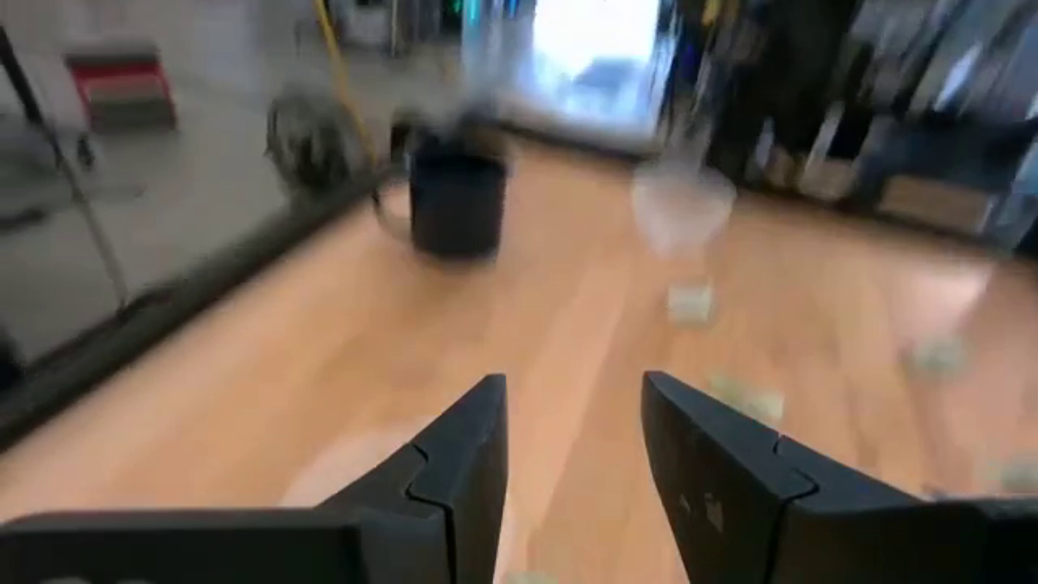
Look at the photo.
Prompt: Ignore everything else; how wide is the dark mug in inches?
Response: 3

Prompt: From the camera, how far is the dark mug in inches?
Response: 20

